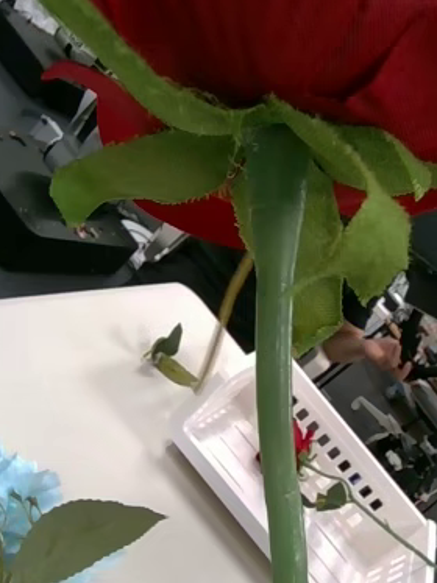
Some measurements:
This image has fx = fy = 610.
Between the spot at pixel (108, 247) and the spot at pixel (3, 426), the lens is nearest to the spot at pixel (3, 426).
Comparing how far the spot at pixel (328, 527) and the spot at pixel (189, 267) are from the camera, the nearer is the spot at pixel (328, 527).
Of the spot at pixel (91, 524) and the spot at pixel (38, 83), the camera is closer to the spot at pixel (91, 524).
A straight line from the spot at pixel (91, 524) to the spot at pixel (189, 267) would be 1.33 meters long.
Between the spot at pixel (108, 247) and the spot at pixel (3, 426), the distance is 1.96 meters.
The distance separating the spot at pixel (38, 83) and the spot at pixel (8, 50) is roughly 0.28 meters.
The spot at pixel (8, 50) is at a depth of 3.58 meters.
